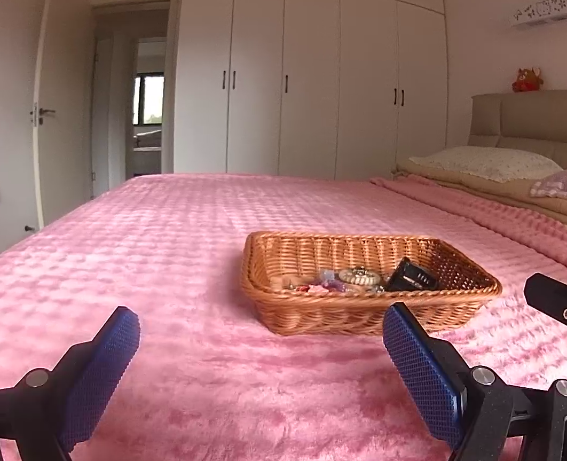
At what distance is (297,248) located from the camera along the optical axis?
0.457m

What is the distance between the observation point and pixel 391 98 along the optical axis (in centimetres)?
222.9

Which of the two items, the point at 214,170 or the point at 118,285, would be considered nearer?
the point at 118,285

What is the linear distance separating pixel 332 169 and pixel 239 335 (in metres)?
2.105

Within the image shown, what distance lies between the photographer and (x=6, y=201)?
146.2 centimetres

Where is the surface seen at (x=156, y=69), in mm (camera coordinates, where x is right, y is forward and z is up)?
(-1724, 3882, 2206)

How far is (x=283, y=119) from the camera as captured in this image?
214.8 centimetres

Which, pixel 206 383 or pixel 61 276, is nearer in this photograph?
pixel 206 383

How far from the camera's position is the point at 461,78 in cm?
209.5

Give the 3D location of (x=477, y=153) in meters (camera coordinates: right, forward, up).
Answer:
(0.891, 1.287, 0.343)

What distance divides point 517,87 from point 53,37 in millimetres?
3077

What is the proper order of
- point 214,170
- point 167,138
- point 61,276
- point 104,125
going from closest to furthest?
point 61,276 < point 214,170 < point 167,138 < point 104,125

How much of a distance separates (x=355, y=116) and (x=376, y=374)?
2219 millimetres

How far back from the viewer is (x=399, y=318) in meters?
0.108

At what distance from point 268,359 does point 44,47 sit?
7.959 ft

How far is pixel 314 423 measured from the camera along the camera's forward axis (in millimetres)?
208

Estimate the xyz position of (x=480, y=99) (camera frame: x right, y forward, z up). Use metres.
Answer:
(1.263, 1.694, 0.809)

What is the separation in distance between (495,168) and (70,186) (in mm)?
2858

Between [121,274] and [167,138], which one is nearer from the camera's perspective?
[121,274]

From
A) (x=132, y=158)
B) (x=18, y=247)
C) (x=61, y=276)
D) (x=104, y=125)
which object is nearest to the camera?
(x=61, y=276)

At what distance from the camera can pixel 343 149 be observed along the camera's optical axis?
2282 millimetres

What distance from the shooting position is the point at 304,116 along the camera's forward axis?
216.7cm

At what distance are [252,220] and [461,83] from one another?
228.5cm
